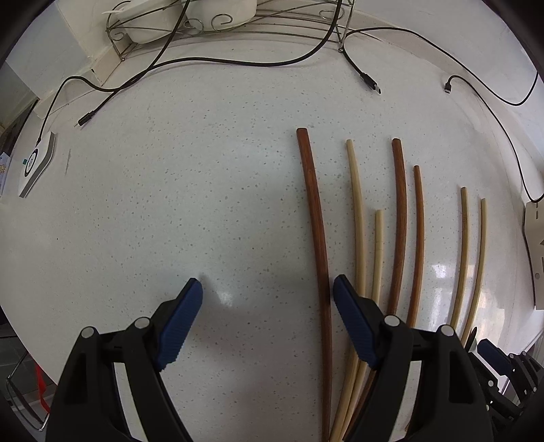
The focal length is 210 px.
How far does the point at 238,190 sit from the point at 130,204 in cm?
8.5

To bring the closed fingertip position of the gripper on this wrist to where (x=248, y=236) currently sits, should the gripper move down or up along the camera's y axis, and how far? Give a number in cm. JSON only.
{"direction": "up", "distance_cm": 2.9}

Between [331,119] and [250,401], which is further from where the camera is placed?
[331,119]

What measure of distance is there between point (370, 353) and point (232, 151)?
0.144m

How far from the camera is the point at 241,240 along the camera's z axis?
0.128 meters

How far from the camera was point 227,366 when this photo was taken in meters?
0.112

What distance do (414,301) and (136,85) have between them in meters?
0.334

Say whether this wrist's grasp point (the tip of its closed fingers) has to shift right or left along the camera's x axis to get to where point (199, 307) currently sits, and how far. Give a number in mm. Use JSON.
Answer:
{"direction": "left", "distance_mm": 40}

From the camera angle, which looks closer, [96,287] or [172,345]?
[172,345]

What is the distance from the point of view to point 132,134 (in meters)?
0.145

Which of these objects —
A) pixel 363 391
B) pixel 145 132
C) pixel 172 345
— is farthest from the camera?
pixel 145 132

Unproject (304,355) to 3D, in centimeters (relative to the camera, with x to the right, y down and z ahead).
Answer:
(2.3, 8.1, 11.4)

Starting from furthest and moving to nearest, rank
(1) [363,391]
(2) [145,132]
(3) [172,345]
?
1. (2) [145,132]
2. (1) [363,391]
3. (3) [172,345]

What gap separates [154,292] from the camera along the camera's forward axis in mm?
121

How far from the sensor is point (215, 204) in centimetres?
13.2

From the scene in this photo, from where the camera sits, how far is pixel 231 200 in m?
0.132

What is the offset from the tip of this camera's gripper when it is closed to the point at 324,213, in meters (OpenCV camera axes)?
(0.036, -0.044, 0.001)

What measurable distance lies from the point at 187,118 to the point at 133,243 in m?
0.107

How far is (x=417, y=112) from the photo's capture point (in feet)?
0.501

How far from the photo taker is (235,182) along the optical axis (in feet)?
0.442

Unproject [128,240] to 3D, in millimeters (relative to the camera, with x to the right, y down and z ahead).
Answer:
(-102, 9, 127)

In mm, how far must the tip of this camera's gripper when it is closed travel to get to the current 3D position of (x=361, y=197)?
85

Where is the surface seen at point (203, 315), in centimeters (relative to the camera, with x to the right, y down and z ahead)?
(-4.1, 5.5, 11.9)

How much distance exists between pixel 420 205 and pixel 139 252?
0.210 meters

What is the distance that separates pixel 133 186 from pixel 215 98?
9.9cm

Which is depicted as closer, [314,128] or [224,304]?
[224,304]

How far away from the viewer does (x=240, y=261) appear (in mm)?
125
